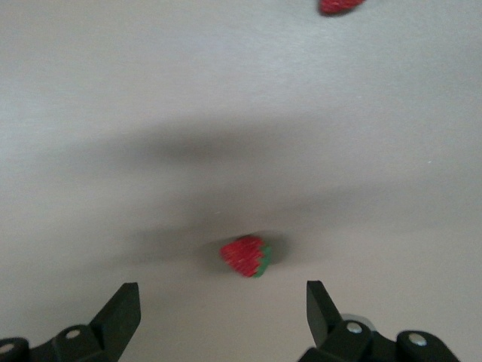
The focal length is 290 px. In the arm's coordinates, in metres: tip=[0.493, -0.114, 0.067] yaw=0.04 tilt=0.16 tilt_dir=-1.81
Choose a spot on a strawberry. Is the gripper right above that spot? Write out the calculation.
Strawberry: pixel (248, 253)
Spot straight below the gripper: (232, 233)
Error right in the picture ≈ 0.013 m
Error up in the picture ≈ -0.011 m
Picture right, in the arm's axes = (cos(yaw), sin(yaw)) = (cos(0.04), sin(0.04)) = (0.999, 0.040)
Picture up, in the arm's axes = (-sin(yaw), cos(yaw)) = (-0.040, 0.999)
Move = error right × picture right + error up × picture up = 0.013 × (0.999, 0.040) + (-0.011) × (-0.040, 0.999) = (0.013, -0.010) m
Target = tip + move = (0.493, -0.114) + (0.013, -0.010) = (0.506, -0.124) m
Distance to move = √(0.013² + (-0.010)²) = 0.016 m
Lined up (within 0.02 m)? 0.016 < 0.02, so yes
